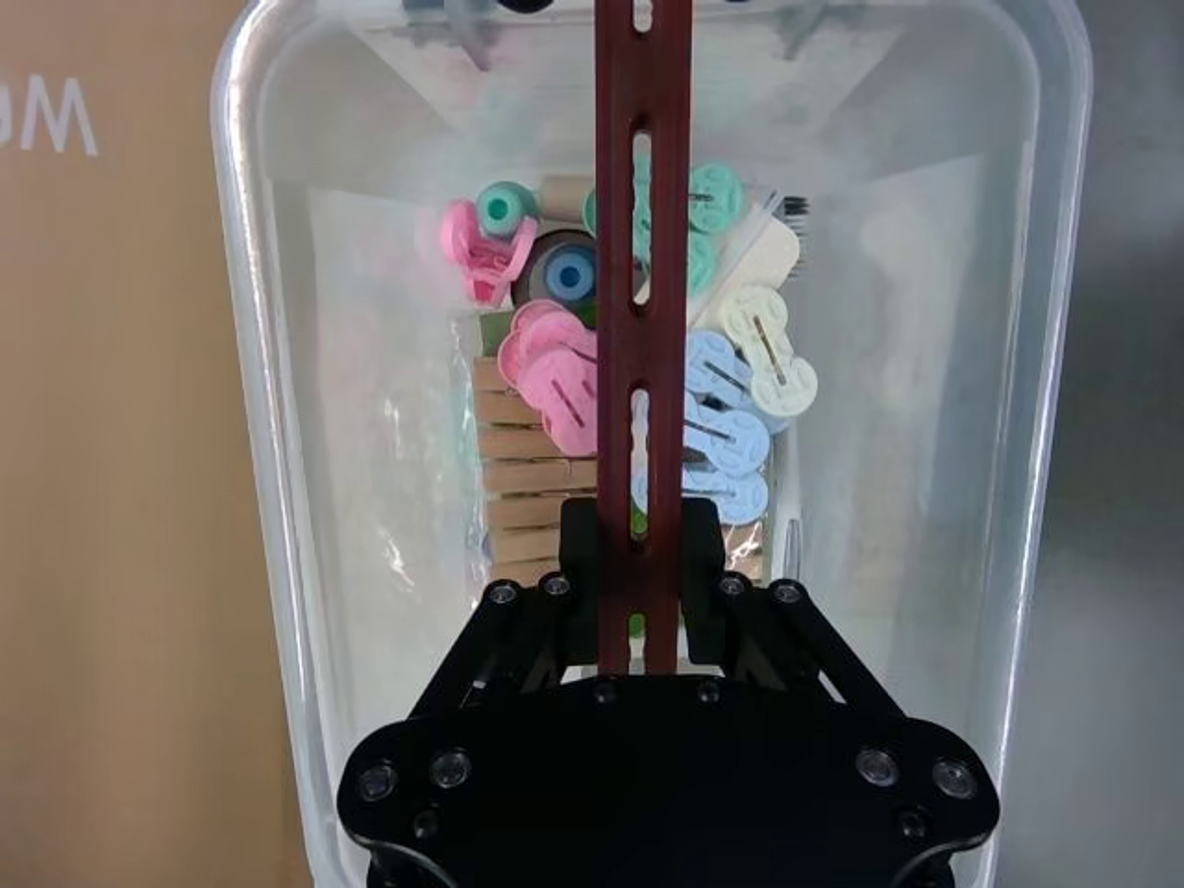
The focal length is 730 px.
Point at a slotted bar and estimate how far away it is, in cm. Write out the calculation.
Pixel: (642, 69)
Edge pixels: (598, 336), (683, 336)
Size in pixels = 683 - 598 = 85 px
True size ≈ 1.9 cm
Depth = focal length × true size / size in pixels = 730 × 1.9 / 85 = 16.3 cm
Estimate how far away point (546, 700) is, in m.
0.122
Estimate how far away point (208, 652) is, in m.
0.437
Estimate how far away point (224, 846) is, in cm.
46.4
